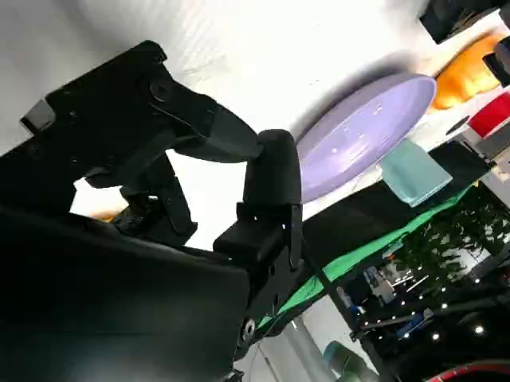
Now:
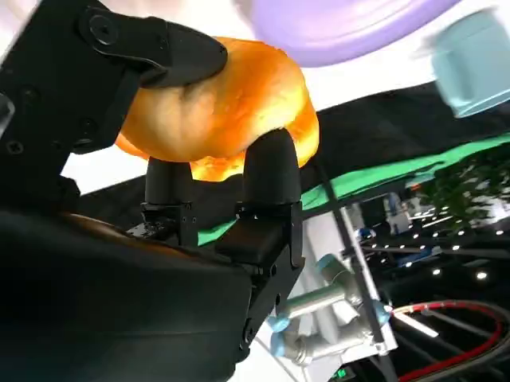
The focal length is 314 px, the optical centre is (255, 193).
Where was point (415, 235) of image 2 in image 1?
[402, 302]
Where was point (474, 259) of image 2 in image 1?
[465, 314]
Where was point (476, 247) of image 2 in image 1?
[462, 302]
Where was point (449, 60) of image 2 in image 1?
[393, 172]
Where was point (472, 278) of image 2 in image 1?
[472, 336]
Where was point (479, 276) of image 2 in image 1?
[477, 332]
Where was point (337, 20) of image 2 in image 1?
[323, 169]
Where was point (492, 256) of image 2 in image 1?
[480, 307]
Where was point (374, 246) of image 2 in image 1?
[366, 323]
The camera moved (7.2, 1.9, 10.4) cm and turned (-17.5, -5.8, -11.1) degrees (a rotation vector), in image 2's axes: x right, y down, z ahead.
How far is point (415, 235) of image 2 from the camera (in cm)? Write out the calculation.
In image 1: (402, 302)
Lens distortion: small
Without the rotation = (402, 302) rotated by (17.5, 5.8, 11.1) degrees = (416, 233)
Disparity in y = 233 - 235 = -2 px, too small to triangulate
Estimated depth ≈ 493.0 cm
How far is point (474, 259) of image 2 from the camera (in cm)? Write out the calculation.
In image 1: (465, 314)
Lens distortion: small
Without the rotation = (465, 314) rotated by (17.5, 5.8, 11.1) degrees = (475, 257)
Disparity in y = 257 - 259 = -2 px, too small to triangulate
Estimated depth ≈ 434.4 cm
